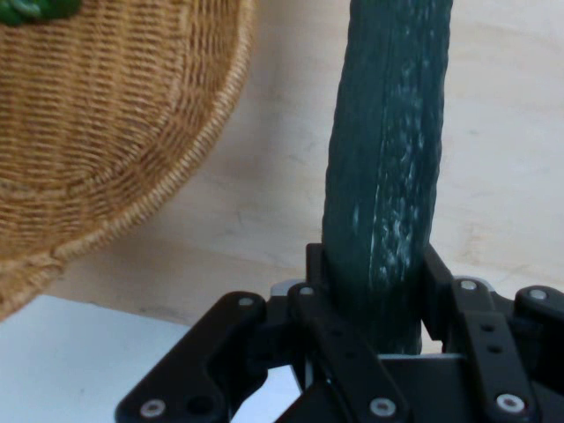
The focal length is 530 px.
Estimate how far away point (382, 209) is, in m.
0.166
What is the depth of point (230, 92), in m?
0.247
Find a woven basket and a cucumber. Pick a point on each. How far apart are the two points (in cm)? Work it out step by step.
Woven basket: pixel (120, 92), depth ≈ 31.7 cm
Cucumber: pixel (384, 145), depth ≈ 16.4 cm
Difference in the image plane ≈ 13.7 cm
Depth difference = 31.7 - 16.4 = 15.3 cm
Straight-line distance = √(difference in the image plane² + depth difference²) = √(13.7² + 15.3²) = 20.5 cm
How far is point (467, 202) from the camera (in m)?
0.314
